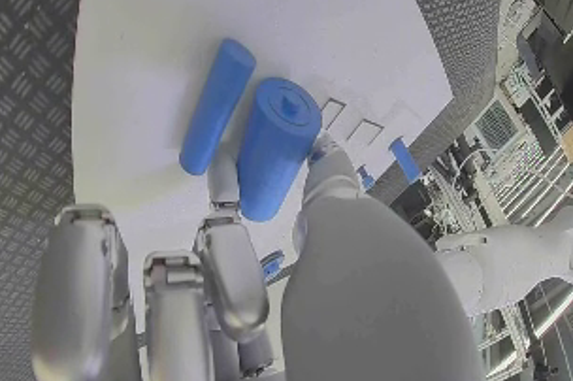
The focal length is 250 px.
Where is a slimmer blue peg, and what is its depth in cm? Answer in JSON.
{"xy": [215, 106], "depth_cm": 8.9}
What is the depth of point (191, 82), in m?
0.09
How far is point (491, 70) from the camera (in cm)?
31.5
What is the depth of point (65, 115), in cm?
7.1
